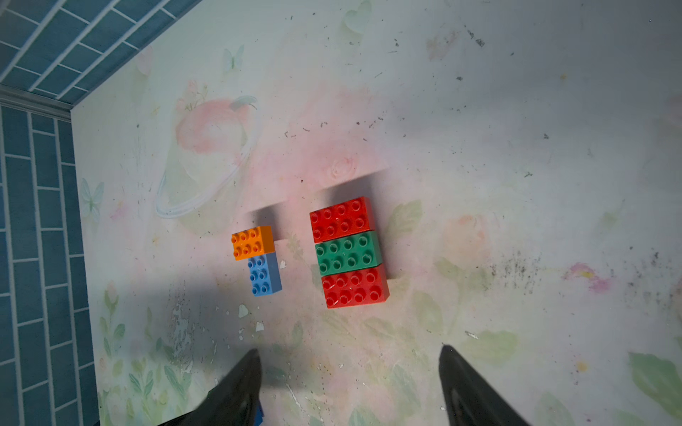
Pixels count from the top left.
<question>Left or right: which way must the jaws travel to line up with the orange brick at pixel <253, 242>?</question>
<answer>left</answer>
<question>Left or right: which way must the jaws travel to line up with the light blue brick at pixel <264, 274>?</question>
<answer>left</answer>
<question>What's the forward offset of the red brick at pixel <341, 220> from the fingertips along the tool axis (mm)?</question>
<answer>157</answer>
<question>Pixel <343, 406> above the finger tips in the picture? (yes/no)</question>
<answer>No.</answer>
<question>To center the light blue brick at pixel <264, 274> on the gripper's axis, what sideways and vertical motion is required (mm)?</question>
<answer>left by 103, down by 105</answer>
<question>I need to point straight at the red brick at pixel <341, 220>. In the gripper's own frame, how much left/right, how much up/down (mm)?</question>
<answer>left by 5, down by 21</answer>
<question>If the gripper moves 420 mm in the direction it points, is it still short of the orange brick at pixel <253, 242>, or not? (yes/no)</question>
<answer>No.</answer>
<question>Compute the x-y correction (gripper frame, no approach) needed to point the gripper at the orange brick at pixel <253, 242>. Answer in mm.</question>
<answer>left by 113, down by 66</answer>
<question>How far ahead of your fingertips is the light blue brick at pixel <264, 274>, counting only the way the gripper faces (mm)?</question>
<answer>180</answer>
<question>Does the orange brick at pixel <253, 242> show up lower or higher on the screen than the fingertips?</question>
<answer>Higher.</answer>
